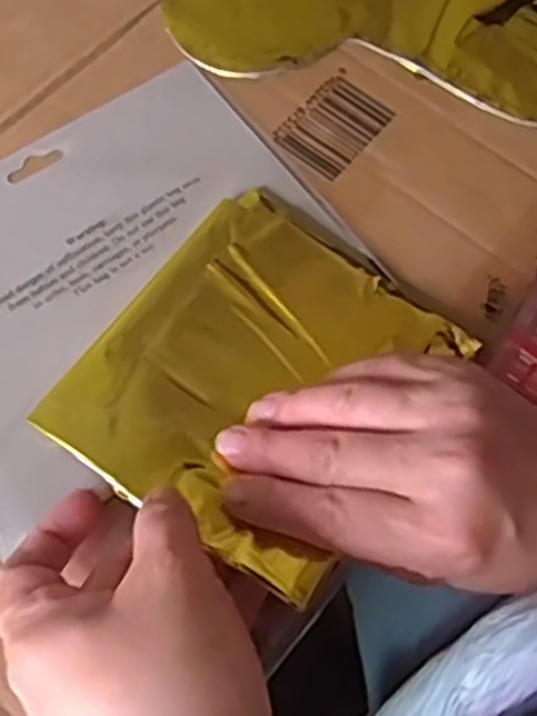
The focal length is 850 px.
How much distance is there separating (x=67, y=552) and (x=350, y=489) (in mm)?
106

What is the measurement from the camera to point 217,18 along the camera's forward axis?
0.433 m

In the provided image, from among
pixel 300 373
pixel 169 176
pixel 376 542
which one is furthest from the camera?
pixel 169 176

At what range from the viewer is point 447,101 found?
0.432m

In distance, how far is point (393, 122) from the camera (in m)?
0.425

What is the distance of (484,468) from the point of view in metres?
0.289

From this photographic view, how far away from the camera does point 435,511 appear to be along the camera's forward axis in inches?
11.32

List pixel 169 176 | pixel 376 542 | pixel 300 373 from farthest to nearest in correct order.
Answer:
pixel 169 176 → pixel 300 373 → pixel 376 542

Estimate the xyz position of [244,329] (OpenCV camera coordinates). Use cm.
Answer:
(-1.0, -1.3, 36.6)

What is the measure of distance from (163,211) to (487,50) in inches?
7.89

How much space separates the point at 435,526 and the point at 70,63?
296mm

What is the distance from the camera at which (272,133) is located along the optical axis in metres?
0.418

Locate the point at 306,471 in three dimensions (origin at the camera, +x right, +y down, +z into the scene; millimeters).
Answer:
(14, 39, 311)

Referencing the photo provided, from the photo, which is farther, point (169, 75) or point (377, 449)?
point (169, 75)

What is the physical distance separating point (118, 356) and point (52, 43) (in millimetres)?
189

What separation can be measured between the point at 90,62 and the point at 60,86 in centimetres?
2.1

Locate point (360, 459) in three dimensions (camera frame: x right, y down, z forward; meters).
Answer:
(0.032, 0.033, 0.301)

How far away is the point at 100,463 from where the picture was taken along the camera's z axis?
1.105 feet

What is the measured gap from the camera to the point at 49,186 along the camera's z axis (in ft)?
1.311

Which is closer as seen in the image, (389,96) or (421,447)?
(421,447)

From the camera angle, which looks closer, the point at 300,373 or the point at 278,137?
the point at 300,373

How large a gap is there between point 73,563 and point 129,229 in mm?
143

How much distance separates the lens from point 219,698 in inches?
9.80
